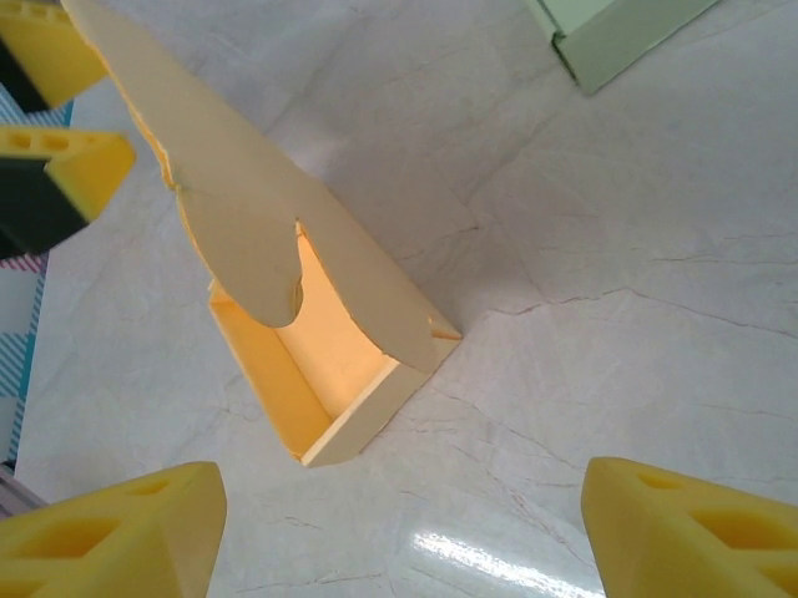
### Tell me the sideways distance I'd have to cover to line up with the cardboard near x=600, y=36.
right: 8.6 cm

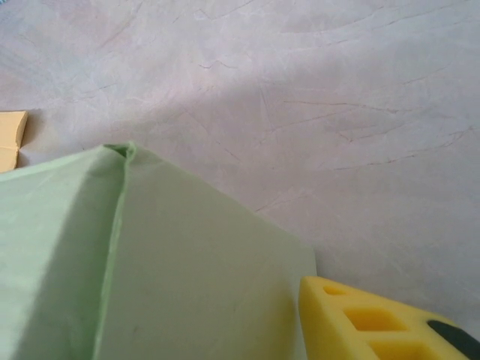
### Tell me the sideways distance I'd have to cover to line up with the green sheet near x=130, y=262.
left: 2.2 cm

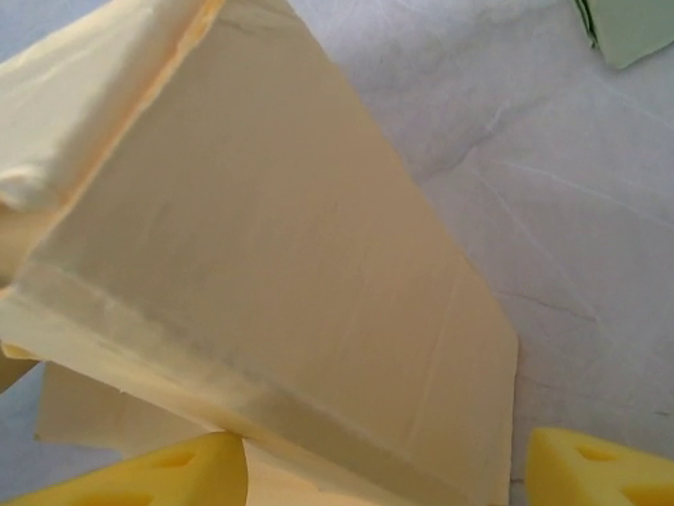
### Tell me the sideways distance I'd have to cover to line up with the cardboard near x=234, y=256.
left: 1.8 cm

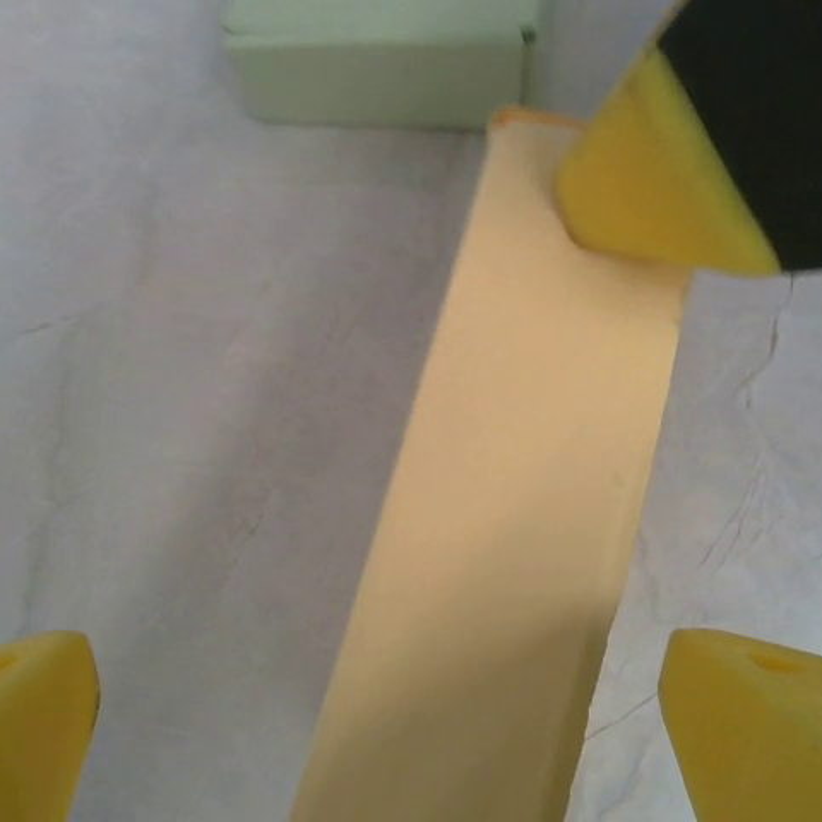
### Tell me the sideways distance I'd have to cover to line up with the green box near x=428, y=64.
right: 1.8 cm

